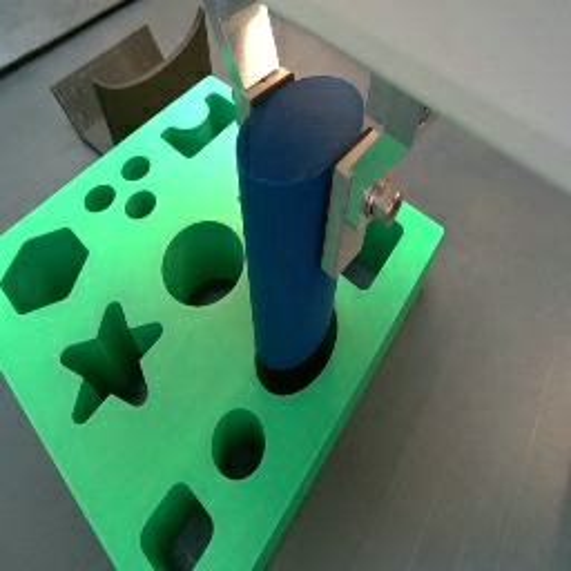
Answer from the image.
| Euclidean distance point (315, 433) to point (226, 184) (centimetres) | 15 |
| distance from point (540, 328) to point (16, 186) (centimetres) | 46 |
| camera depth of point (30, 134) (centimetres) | 36 |
